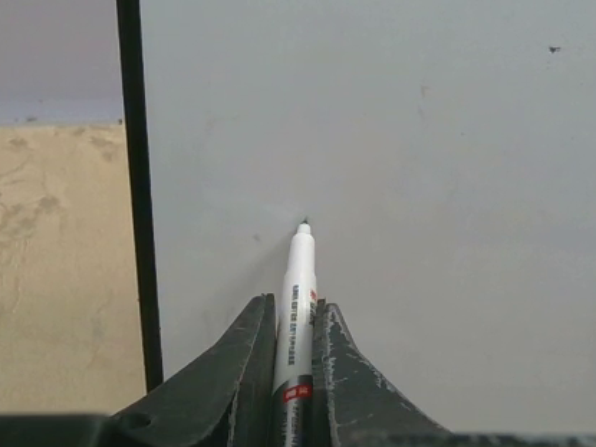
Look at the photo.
Input: How much distance lies between the whiteboard near (476, 124) and point (384, 288), point to point?
(A) 7cm
(B) 16cm
(C) 11cm
(D) 24cm
Output: (A) 7cm
Input: Range to point (384, 288)?
(A) 22cm
(B) 47cm
Output: (A) 22cm
Input: camera to the white marker near (296, 289) distance pls
(A) 15cm
(B) 59cm
(C) 30cm
Output: (A) 15cm
